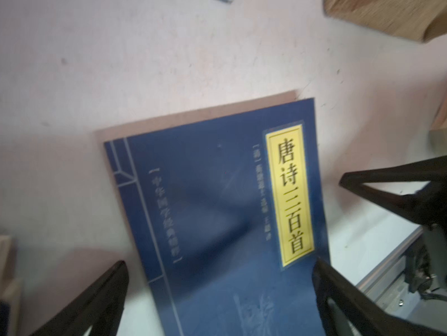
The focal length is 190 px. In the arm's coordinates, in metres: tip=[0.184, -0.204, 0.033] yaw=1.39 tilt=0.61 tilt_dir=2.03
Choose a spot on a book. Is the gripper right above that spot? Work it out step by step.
Book: at (224, 218)
Going straight down, the gripper lands at: (199, 249)
Error right in the image: about 0.018 m
Error up in the image: about 0.015 m
Image right, in the arm's axes = (cos(yaw), sin(yaw)) = (cos(1.39), sin(1.39)) = (0.180, 0.984)
Image up, in the arm's axes = (-sin(yaw), cos(yaw)) = (-0.984, 0.180)
Move = error right * image right + error up * image up = 0.018 * (0.180, 0.984) + 0.015 * (-0.984, 0.180) = (-0.012, 0.020) m
New position = tip + move = (0.184, -0.204) + (-0.012, 0.020) = (0.172, -0.184) m
Distance to move = sqrt((-0.012)^2 + 0.020^2) = 0.023 m
Lined up (within 0.02 m)? 0.023 >= 0.02, so no
